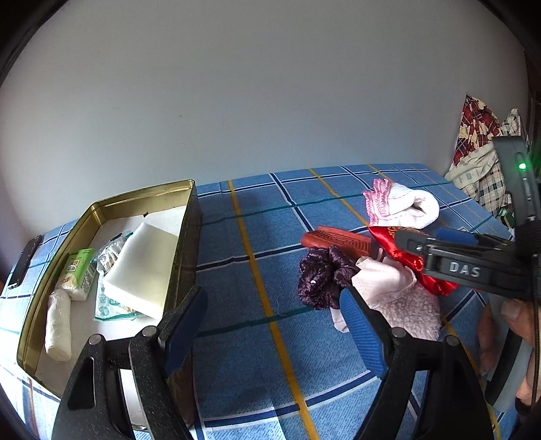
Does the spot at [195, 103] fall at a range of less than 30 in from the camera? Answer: Yes
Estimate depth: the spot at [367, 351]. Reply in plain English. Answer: From the lens, the spot at [367, 351] is about 2.8 in away.
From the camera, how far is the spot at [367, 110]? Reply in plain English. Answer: The camera depth at the spot at [367, 110] is 14.0 in.
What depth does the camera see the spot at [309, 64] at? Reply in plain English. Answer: The spot at [309, 64] is at a depth of 10.7 in.
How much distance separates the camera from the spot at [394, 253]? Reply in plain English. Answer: Relative to the camera, the spot at [394, 253] sits at a depth of 7.1 in.
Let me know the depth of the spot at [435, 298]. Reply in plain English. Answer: The z-distance from the camera to the spot at [435, 298] is 5.1 in.
